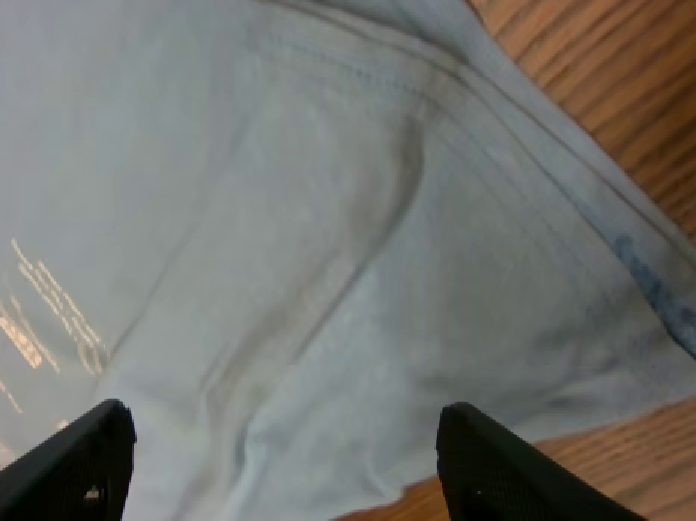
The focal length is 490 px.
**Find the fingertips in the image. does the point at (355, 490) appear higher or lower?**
lower

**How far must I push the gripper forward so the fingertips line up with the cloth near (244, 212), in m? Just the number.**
0.122

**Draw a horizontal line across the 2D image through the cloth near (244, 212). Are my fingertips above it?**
no

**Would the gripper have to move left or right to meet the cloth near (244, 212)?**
left

